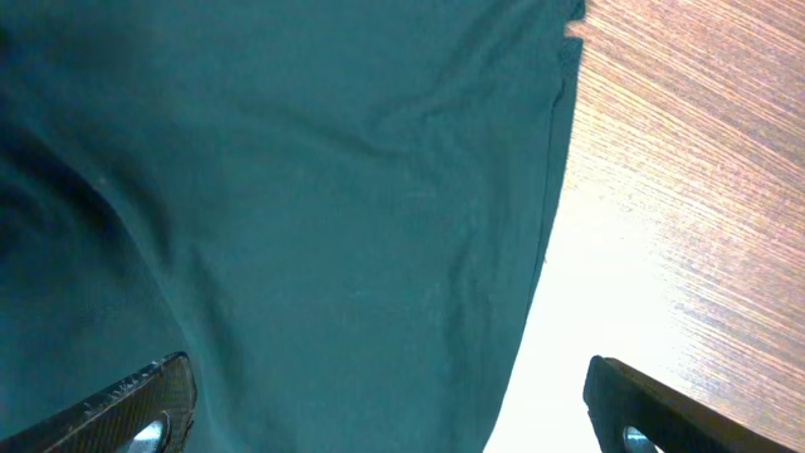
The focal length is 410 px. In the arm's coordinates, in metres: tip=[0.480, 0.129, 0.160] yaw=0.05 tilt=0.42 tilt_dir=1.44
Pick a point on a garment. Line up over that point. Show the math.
Garment: at (283, 159)
Where the gripper would land: (378, 275)
Offset right in the picture ~ -0.059 m
Offset up in the picture ~ 0.073 m
Picture right, in the arm's axes = (cos(yaw), sin(yaw)) = (cos(0.05), sin(0.05)) = (0.999, 0.050)
Picture up, in the arm's axes = (-sin(yaw), cos(yaw)) = (-0.050, 0.999)
Move = offset right * picture right + offset up * picture up = -0.059 * (0.999, 0.050) + 0.073 * (-0.050, 0.999) = (-0.063, 0.070) m
New position = tip + move = (0.480, 0.129) + (-0.063, 0.070) = (0.417, 0.199) m
Length of the move = sqrt((-0.063)**2 + 0.070**2) = 0.094 m
Lined up before moving (within 0.02 m)? 0.094 >= 0.02, so no
